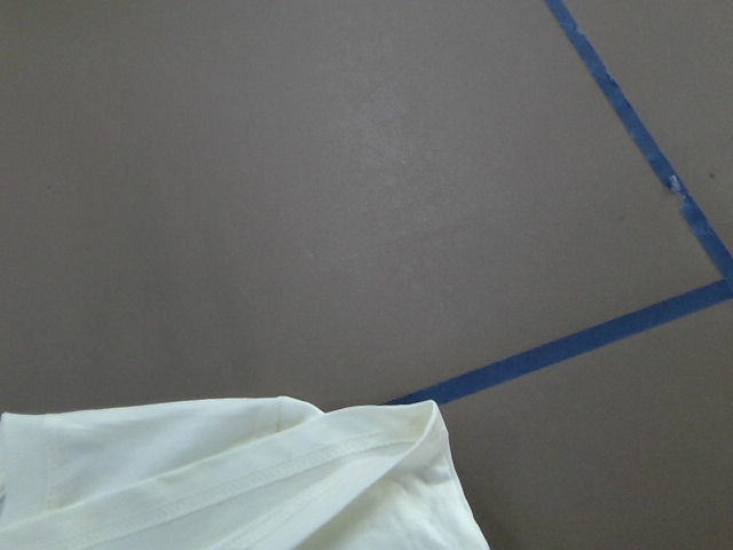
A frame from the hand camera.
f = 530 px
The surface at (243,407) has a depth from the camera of 0.252 m.
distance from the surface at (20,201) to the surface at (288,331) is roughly 0.182 m
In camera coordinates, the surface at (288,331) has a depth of 0.267 m.
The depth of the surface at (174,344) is 0.269 m.
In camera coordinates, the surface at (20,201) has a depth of 0.308 m.
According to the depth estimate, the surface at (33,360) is 0.271 m from the camera.
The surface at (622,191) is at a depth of 0.281 m.
